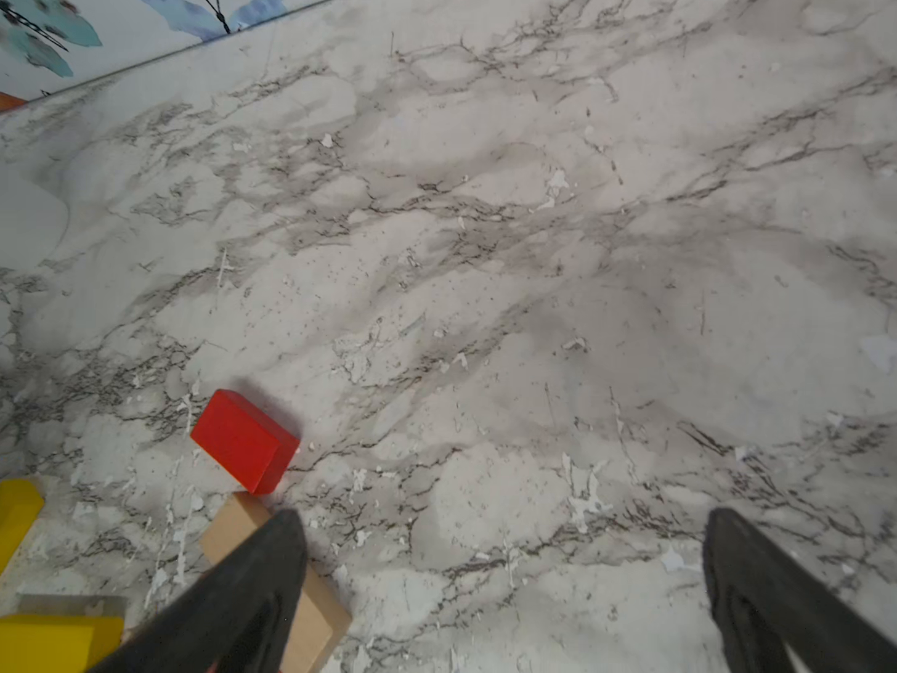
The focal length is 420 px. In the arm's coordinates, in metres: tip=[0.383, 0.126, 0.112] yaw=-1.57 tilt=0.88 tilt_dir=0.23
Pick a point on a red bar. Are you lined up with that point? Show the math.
Red bar: pixel (243, 439)
Spot straight below the gripper: (555, 510)
Gap right in the image ≈ -0.170 m
Gap up in the image ≈ 0.030 m
Image right, in the arm's axes = (cos(yaw), sin(yaw)) = (cos(-1.57), sin(-1.57)) = (0.001, -1.000)
Image up, in the arm's axes = (-sin(yaw), cos(yaw)) = (1.000, 0.001)
Move = gap right × image right + gap up × image up = -0.170 × (0.001, -1.000) + 0.030 × (1.000, 0.001) = (0.030, 0.170) m
Goal = tip + move = (0.383, 0.126) + (0.030, 0.170) = (0.413, 0.296) m
Distance to move = √(0.030² + 0.170²) = 0.173 m
Lined up (within 0.02 m)? 0.173 ≥ 0.02, so no
